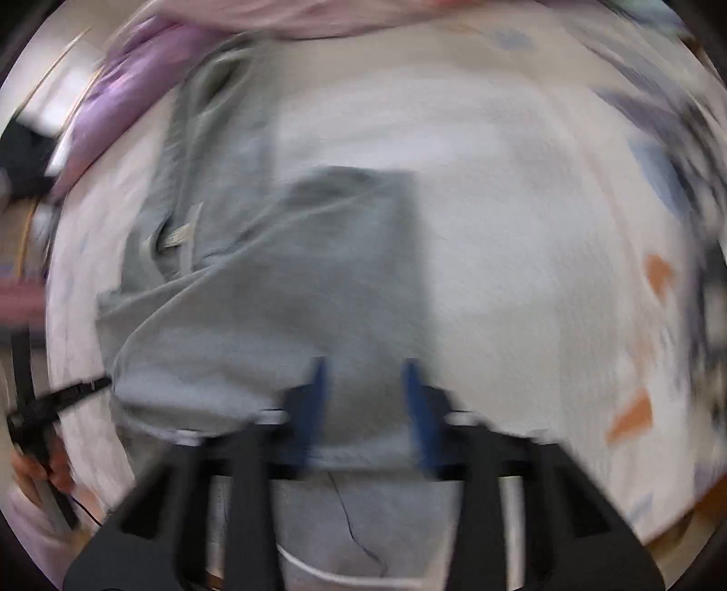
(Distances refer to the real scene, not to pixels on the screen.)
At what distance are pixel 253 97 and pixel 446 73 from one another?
0.835 feet

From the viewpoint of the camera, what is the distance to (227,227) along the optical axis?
26.6cm

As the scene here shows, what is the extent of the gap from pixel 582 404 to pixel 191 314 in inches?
14.43

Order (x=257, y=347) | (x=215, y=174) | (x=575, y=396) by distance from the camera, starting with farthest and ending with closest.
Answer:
(x=215, y=174)
(x=257, y=347)
(x=575, y=396)

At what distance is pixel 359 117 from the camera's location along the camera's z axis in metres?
0.251

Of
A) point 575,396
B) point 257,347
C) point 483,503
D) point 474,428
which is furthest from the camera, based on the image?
point 257,347

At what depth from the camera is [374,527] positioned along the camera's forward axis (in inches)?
7.48

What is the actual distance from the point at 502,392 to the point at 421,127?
0.243 metres

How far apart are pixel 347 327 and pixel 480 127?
0.221 meters

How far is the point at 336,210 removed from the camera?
231 millimetres

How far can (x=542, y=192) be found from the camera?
0.197 metres

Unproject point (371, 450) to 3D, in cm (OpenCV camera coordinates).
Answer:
(0.7, 12.0, 19.9)

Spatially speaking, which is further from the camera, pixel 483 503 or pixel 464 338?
pixel 464 338

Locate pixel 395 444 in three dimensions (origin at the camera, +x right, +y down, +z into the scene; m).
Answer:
(0.025, 0.113, 0.196)

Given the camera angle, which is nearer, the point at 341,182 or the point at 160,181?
the point at 341,182

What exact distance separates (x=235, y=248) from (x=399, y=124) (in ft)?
0.654

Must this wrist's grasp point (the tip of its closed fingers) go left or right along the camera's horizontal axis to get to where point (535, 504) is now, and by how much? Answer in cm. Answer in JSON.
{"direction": "right", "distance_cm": 4.5}

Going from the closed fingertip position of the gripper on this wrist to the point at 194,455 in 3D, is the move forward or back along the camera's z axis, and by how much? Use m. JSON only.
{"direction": "back", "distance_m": 0.068}

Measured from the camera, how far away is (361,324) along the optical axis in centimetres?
21.7

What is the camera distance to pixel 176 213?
0.285 m

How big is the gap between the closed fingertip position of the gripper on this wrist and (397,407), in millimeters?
88

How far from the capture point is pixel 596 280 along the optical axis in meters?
0.172

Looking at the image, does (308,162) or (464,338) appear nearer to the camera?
(464,338)

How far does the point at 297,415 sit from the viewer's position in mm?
85

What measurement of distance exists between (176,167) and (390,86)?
0.939 feet

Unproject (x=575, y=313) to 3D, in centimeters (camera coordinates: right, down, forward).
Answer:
(16.6, 1.3, 17.6)

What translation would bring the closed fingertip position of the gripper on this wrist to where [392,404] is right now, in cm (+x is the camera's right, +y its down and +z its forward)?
(2.1, 4.4, 7.2)
